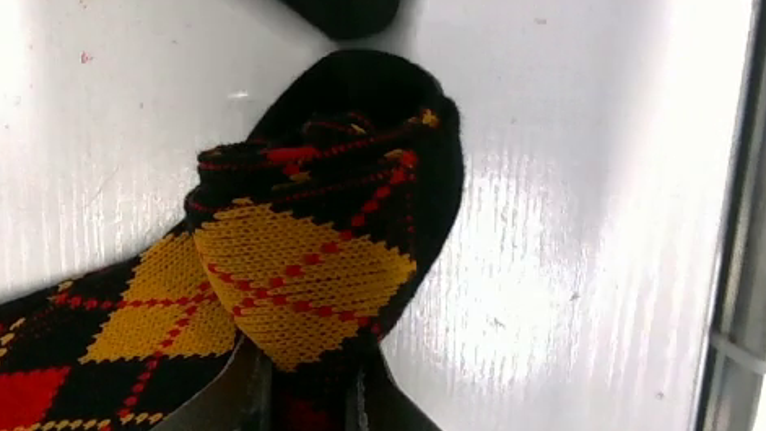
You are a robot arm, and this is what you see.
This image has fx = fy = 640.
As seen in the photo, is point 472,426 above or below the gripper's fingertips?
below
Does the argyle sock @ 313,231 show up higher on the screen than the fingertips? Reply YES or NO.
YES
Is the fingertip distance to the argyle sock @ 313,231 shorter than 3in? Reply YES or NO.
YES
